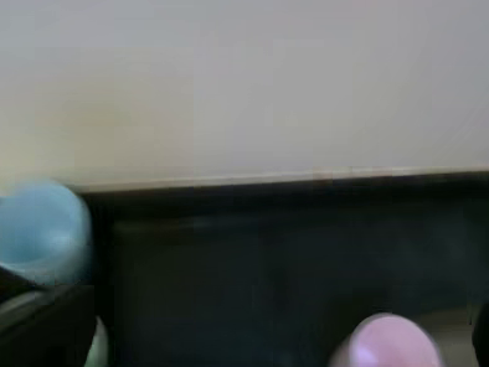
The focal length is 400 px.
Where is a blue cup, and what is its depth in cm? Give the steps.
Location: (31, 222)
Edges: (27, 183), (38, 283)
Span in the image = √((38 - 27)² + (283 - 183)²) = 101 px
True span ≈ 8.2 cm
Distance = focal length × true span / span in the image = 400 × 8.2 / 101 = 32.5 cm
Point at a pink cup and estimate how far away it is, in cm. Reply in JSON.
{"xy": [387, 365], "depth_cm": 36.2}
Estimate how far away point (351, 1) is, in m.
0.247
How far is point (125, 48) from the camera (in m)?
0.246
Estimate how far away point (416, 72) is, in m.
0.313
